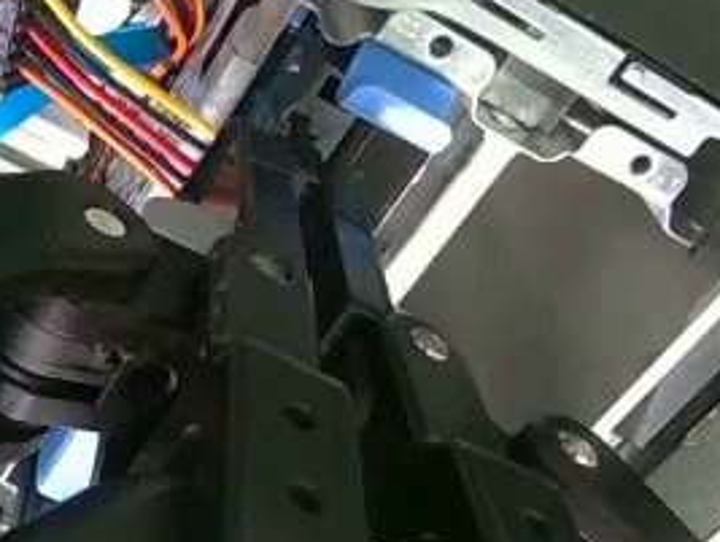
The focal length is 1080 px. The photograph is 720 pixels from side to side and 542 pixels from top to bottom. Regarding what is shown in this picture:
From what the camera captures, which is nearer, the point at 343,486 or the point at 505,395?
the point at 343,486

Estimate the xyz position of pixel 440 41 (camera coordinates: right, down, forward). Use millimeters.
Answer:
(11, -32, 151)

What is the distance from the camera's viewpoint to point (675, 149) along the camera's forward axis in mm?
163

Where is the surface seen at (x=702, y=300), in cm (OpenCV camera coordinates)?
(5.1, 0.4, 17.0)

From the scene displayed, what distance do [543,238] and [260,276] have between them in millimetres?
152

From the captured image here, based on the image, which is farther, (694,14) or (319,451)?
(694,14)

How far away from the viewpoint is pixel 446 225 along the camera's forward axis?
0.561 ft

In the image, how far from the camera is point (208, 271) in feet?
0.371

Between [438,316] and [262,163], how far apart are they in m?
0.157

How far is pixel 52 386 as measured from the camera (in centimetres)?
10.6

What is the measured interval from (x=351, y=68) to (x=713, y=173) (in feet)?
0.176

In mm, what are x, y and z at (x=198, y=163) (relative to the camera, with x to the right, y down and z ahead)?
(-24, -16, 155)

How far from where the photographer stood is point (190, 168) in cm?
15.5

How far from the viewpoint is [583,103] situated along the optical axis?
0.535 ft

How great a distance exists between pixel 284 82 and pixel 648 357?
0.237ft

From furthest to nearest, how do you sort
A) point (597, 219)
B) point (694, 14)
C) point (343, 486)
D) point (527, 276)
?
1. point (527, 276)
2. point (597, 219)
3. point (694, 14)
4. point (343, 486)

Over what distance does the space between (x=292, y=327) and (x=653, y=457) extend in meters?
0.089

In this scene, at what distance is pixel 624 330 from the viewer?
0.192 metres

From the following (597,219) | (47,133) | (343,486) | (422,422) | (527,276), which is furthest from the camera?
(47,133)

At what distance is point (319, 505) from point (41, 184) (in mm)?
48

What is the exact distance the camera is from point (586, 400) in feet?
0.625

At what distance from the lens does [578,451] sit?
0.405 ft

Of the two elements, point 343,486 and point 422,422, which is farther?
point 422,422
